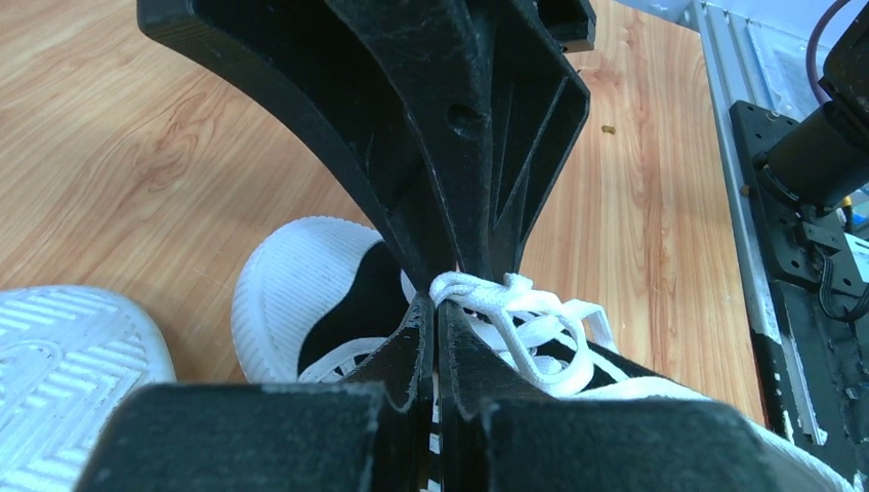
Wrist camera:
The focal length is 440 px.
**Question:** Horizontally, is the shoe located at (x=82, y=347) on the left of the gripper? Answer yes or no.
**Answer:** Yes

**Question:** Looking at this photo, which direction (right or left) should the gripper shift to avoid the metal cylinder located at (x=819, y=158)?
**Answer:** left

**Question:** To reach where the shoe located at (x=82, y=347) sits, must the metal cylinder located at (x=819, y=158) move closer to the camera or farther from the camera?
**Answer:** closer

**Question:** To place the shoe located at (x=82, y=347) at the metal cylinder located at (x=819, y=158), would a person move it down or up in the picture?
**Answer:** up

